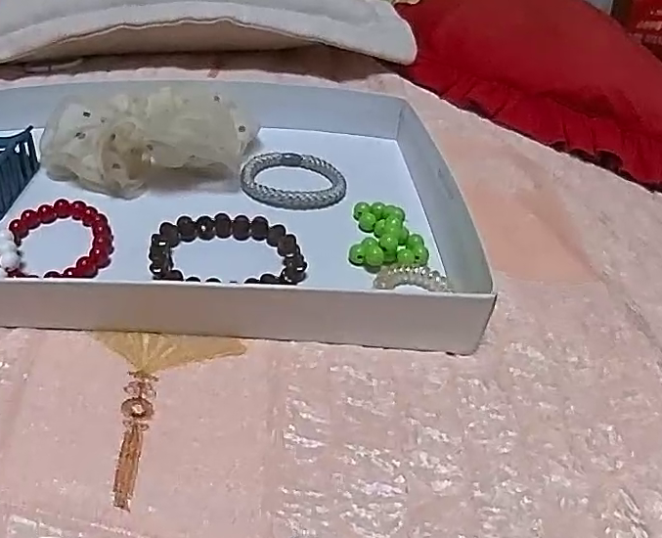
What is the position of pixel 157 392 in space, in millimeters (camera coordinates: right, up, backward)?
(-66, -47, -220)

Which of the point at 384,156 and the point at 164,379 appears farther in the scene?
the point at 384,156

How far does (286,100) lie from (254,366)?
0.732ft

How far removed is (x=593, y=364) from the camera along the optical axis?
0.273 m

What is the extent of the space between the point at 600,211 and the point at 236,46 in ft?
1.050

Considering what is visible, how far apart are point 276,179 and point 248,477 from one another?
0.646 feet

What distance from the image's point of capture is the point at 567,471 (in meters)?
0.222

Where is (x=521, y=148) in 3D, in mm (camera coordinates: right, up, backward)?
(152, 98, -454)

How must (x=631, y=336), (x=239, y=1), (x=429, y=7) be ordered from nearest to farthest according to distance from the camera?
(x=631, y=336) < (x=239, y=1) < (x=429, y=7)

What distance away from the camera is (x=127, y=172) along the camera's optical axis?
0.309 meters

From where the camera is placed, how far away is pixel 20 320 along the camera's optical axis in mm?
232

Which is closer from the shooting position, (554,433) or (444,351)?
(554,433)

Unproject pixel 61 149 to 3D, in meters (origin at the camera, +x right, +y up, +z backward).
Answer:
(-0.150, 0.075, -0.321)

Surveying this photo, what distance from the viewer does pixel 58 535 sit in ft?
0.543

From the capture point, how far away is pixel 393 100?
0.404m

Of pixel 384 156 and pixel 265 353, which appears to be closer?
pixel 265 353

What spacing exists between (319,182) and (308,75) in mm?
188

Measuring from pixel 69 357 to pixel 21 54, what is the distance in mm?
347

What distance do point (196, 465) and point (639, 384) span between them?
215 mm

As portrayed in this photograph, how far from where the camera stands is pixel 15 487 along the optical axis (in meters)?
0.176

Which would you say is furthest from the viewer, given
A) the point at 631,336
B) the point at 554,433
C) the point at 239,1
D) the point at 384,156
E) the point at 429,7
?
the point at 429,7

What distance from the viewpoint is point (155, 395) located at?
218 mm

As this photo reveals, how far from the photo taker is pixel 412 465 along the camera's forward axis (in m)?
0.212
